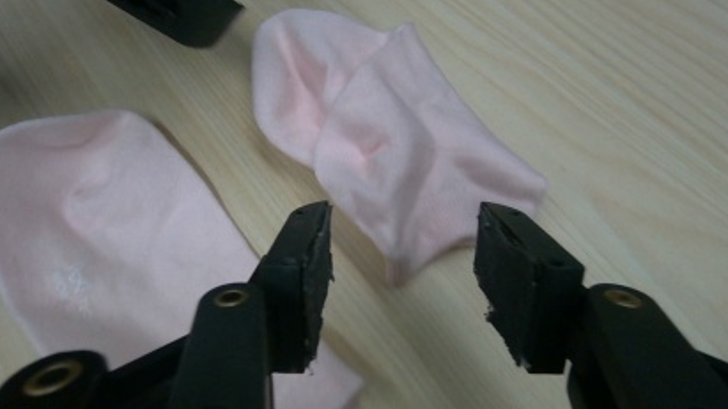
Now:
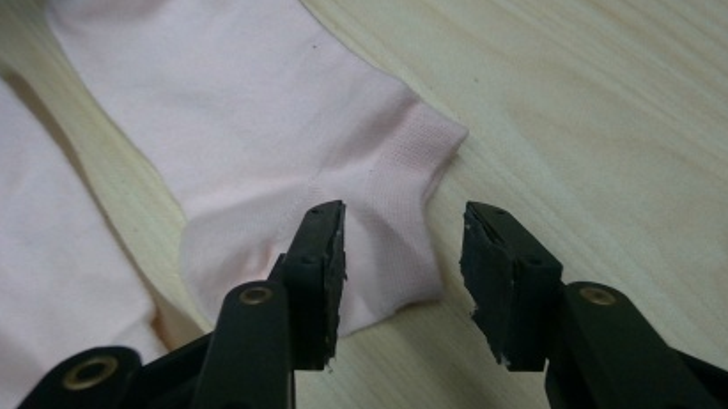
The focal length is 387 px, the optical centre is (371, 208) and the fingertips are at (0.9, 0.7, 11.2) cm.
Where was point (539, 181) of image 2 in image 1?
[617, 257]
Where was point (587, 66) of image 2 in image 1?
[654, 166]
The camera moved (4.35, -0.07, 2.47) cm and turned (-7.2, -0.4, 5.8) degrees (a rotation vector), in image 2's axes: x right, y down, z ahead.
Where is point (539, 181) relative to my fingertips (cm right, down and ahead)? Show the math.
Match in image 1: (617, 257)
Lens distortion: small
Without the rotation = (617, 257) rotated by (7.2, 0.4, -5.8) degrees = (621, 183)
Shift in x = 621 - 539 = 82 px
Pixels from centre = 621 - 371 = 250 px
Depth = (focal length * move right - pixels from centre * move ahead) / shift = (387 * 4.35 - 250 * 2.47) / 82 = (1683.45 - 617.5) / 82 = 1065.95 / 82 = 13.0 cm
Right of the camera = (x - centre x) * depth / focal length = (539 - 371) * 13.0 / 387 = 5.6 cm
Down from the camera = (y - centre y) * depth / focal length = (181 - 208) * 13.0 / 387 = -0.9 cm
From the fingertips = (right, down, depth) - fingertips = (5.6, -0.9, 13.0) - (0.9, 0.7, 11.2) = (4.7, -1.6, 1.8) cm
Would closing now pinch that exact spot? no
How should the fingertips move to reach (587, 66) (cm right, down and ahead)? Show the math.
Match in image 1: (654, 166)
Lens distortion: small
Without the rotation = (654, 166) rotated by (7.2, 0.4, -5.8) degrees = (657, 86)
Shift in x = 657 - 587 = 70 px
Pixels from centre = 657 - 371 = 286 px
Depth = (focal length * move right - pixels from centre * move ahead) / shift = (387 * 4.35 - 286 * 2.47) / 70 = (1683.45 - 706.42) / 70 = 977.03 / 70 = 14.0 cm
Right of the camera = (x - centre x) * depth / focal length = (587 - 371) * 14.0 / 387 = 7.8 cm
Down from the camera = (y - centre y) * depth / focal length = (66 - 208) * 14.0 / 387 = -5.1 cm
From the fingertips = (right, down, depth) - fingertips = (7.8, -5.1, 14.0) - (0.9, 0.7, 11.2) = (6.9, -5.8, 2.8) cm
Would closing now pinch that exact spot? no
